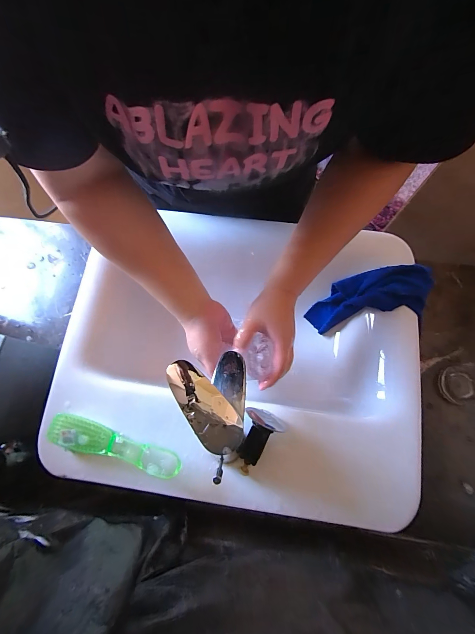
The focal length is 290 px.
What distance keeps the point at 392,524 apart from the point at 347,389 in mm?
187

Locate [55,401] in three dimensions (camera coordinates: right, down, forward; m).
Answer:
(-0.270, 0.125, 0.424)

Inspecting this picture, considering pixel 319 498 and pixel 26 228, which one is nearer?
pixel 319 498

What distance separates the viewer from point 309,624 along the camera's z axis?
221mm

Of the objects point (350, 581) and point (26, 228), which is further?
point (26, 228)

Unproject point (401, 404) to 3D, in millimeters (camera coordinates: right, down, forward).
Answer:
(241, 129, 420)

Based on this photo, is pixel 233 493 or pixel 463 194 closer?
pixel 233 493

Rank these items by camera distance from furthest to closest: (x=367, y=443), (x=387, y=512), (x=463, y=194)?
(x=463, y=194) > (x=367, y=443) > (x=387, y=512)

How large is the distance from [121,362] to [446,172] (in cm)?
74.5

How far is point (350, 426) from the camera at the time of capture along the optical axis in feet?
1.421

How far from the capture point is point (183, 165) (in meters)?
0.254

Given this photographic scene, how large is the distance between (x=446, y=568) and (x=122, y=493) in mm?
482

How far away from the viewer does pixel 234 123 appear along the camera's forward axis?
0.224 metres

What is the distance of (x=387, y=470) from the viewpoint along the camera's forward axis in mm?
395

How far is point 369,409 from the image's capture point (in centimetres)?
45.1

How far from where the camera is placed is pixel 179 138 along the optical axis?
225 millimetres

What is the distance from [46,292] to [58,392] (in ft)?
0.891

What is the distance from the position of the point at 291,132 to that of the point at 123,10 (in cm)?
27.0

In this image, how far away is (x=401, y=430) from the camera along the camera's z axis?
40.9cm

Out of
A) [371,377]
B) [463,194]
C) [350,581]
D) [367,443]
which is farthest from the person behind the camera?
[463,194]

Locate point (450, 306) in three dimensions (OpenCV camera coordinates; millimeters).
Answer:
(400, -20, 537)

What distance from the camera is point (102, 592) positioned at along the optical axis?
0.191 metres

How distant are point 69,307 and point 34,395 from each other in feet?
0.579
